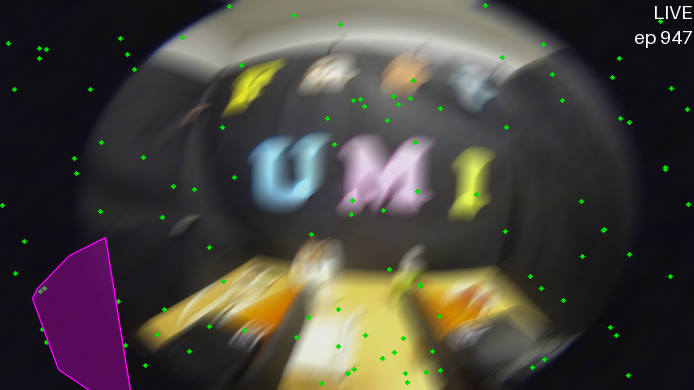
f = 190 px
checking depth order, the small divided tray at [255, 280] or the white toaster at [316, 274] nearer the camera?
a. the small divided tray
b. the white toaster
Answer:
b
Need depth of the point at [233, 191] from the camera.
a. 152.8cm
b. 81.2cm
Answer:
b
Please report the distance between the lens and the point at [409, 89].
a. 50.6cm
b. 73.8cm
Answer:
b
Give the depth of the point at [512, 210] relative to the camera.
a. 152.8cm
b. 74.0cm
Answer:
b
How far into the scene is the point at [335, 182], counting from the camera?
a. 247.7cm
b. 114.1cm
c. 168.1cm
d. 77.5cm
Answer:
d
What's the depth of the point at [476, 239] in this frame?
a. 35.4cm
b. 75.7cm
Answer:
b
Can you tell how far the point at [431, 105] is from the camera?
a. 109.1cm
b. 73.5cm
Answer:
b
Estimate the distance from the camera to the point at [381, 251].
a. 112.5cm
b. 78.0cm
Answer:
b
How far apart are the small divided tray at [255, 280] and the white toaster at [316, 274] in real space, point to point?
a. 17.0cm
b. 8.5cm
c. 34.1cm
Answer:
c
